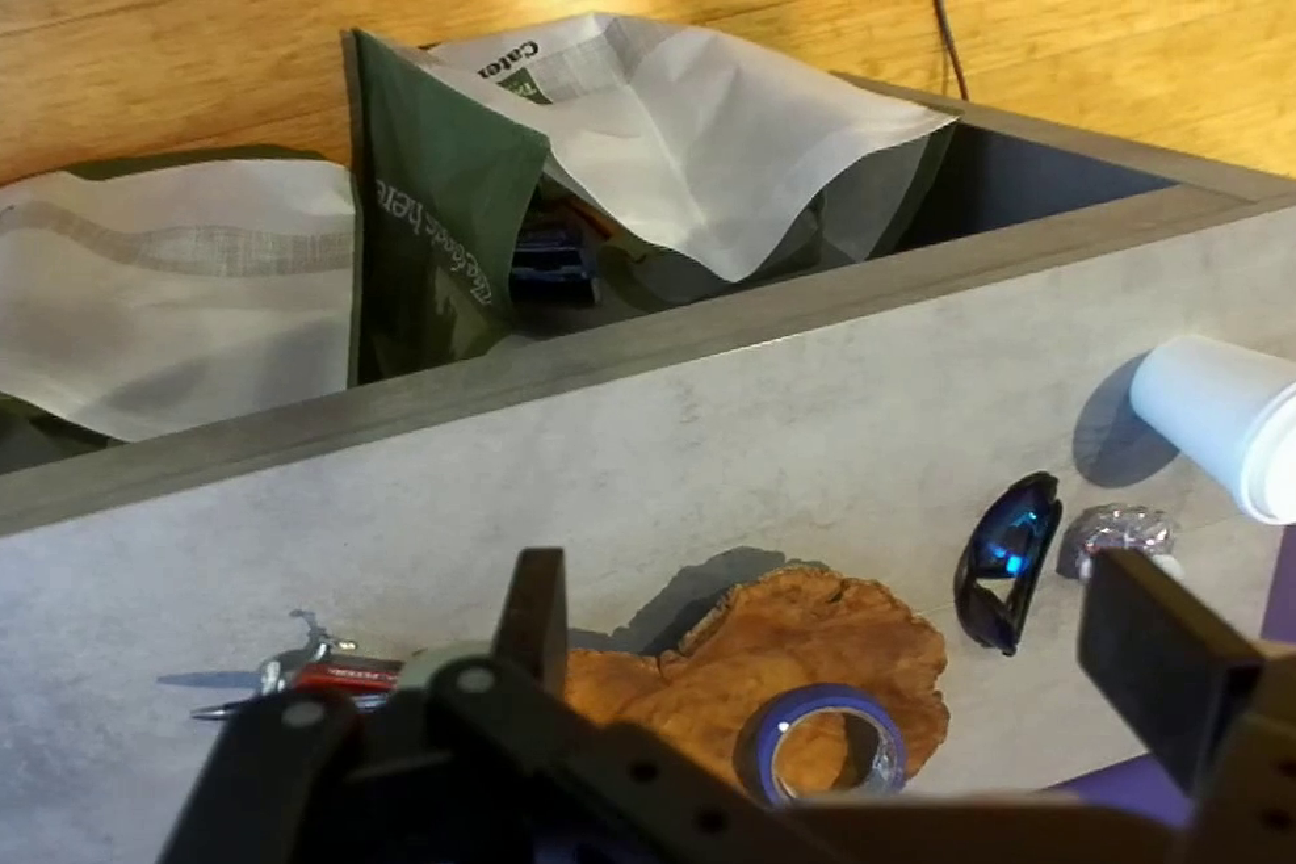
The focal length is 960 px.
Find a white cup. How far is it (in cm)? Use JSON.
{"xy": [1276, 422], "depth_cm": 50.9}
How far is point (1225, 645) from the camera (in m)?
0.13
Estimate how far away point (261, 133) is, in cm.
111.5
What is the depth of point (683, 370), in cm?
52.4
